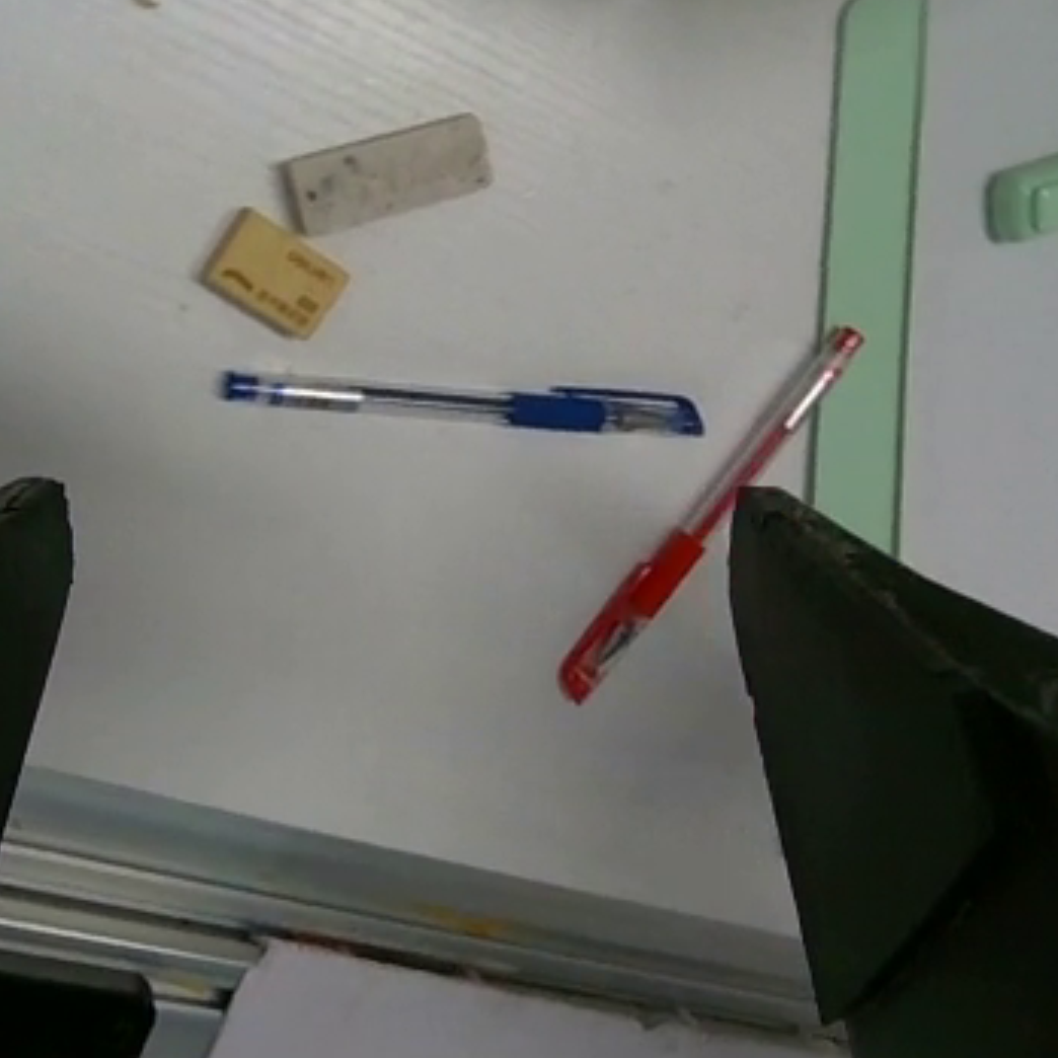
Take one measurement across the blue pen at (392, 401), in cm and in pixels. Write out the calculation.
Real size ≈ 14.7 cm
Endpoints: (219, 394), (696, 415)
Size in pixels = √((696 − 219)² + (415 − 394)²) = 477 px
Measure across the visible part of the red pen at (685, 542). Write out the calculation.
Real size ≈ 14.8 cm
Endpoints: (564, 689), (859, 333)
Size in pixels = √((859 − 564)² + (689 − 333)²) = 462 px
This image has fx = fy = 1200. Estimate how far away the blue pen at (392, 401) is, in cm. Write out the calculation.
Depth = focal length × real size ÷ size in pixels = 1200 × 14.7 ÷ 477 = 37.0 cm
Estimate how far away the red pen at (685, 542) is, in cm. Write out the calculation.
Depth = focal length × real size ÷ size in pixels = 1200 × 14.8 ÷ 462 = 38.4 cm
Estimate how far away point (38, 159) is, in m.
0.299
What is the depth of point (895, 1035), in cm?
9.5
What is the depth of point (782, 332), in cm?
38.1
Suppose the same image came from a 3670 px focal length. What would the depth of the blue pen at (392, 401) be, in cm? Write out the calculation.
Depth = focal length × real size ÷ size in pixels = 3670 × 14.7 ÷ 477 = 113.1 cm
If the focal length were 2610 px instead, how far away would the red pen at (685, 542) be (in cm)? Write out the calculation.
Depth = focal length × real size ÷ size in pixels = 2610 × 14.8 ÷ 462 = 83.6 cm
